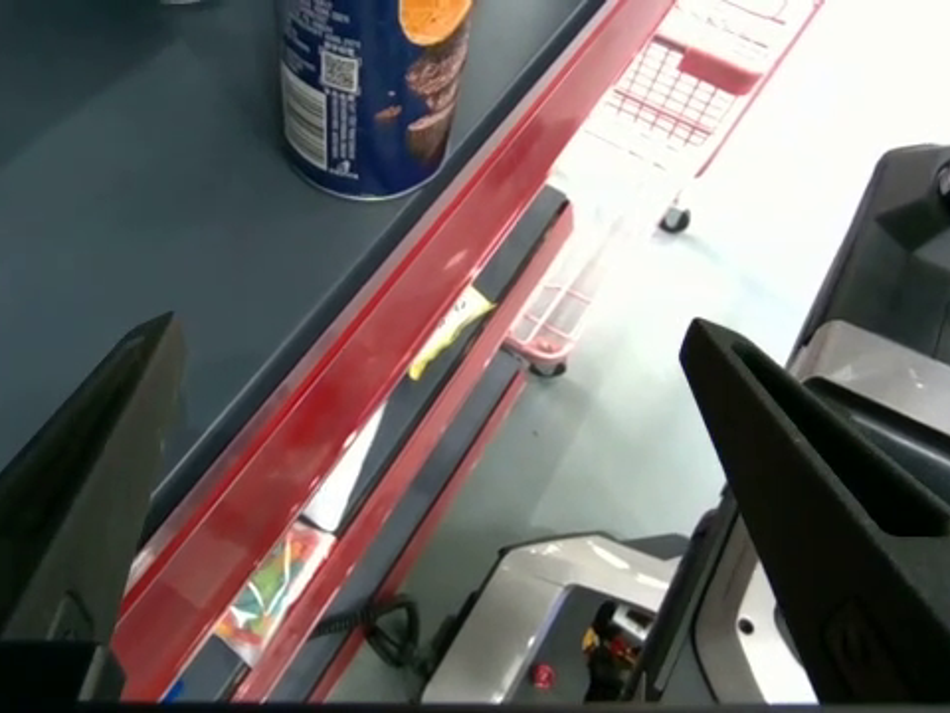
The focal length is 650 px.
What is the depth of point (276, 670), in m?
0.568
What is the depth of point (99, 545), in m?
0.092
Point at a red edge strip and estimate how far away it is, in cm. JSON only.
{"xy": [216, 537], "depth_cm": 19.9}
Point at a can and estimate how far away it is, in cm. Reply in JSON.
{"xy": [375, 52], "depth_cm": 20.3}
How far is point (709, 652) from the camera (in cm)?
32.9
